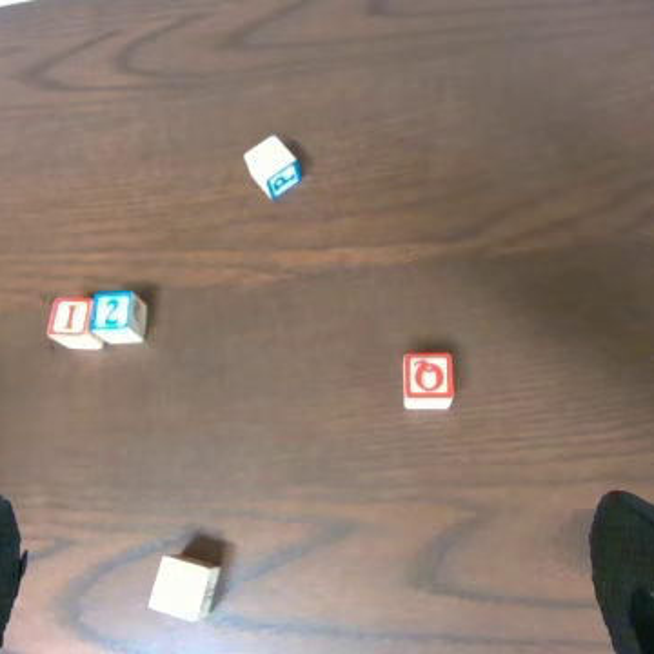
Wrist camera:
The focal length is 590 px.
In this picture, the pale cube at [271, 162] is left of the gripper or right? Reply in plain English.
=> The pale cube at [271, 162] is positioned to the gripper's left.
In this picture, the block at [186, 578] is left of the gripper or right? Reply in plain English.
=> The block at [186, 578] is positioned to the gripper's left.
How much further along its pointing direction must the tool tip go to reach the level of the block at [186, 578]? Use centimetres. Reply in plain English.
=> In the pointing direction, the distance still to close between the jaws and the block at [186, 578] is 19 cm.
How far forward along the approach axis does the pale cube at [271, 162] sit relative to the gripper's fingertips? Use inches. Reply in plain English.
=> In the gripper's forward direction, the gap from the tips to the pale cube at [271, 162] measures 15 in.
